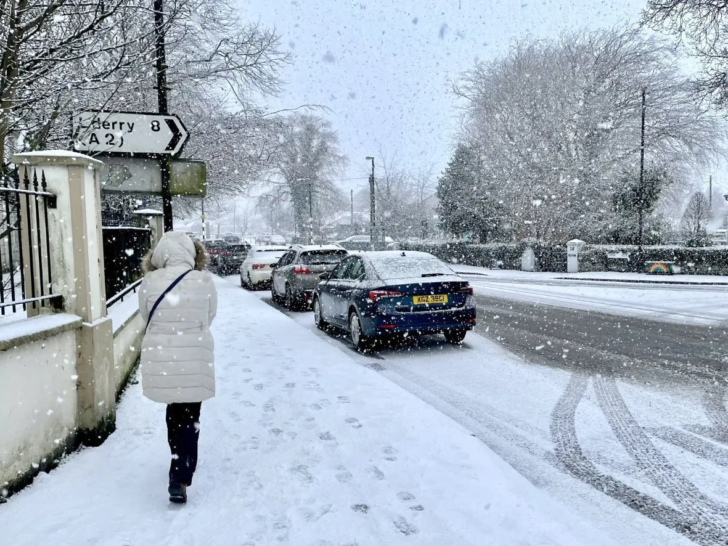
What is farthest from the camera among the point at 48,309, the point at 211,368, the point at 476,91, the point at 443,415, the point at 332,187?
the point at 332,187

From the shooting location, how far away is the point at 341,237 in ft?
241

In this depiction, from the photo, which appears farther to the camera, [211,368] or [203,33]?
[203,33]

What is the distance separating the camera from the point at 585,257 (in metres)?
27.5

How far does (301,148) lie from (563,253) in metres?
33.8

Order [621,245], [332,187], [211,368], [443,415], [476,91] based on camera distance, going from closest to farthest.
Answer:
1. [211,368]
2. [443,415]
3. [621,245]
4. [476,91]
5. [332,187]

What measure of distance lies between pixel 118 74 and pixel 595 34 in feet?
111

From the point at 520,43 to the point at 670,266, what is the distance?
17.7 m

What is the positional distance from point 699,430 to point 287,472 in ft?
11.7

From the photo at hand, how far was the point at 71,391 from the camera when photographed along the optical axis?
12.9 feet

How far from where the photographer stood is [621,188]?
33.3 meters

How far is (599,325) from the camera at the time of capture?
10.4 m

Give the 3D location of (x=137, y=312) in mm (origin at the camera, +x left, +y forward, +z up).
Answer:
(2799, 6592, -483)

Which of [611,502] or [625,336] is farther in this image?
[625,336]

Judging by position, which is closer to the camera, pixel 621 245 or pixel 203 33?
pixel 203 33

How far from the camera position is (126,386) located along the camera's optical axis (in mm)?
5827

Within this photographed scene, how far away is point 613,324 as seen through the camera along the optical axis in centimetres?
1043

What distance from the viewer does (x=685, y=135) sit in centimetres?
3239

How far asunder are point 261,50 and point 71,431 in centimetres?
938

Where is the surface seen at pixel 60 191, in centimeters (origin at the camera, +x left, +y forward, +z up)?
(226, 398, 60)

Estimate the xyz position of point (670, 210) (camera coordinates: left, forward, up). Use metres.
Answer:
(-27.41, 47.83, 5.60)

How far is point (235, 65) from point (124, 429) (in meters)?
10.3

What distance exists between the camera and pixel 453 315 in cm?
811
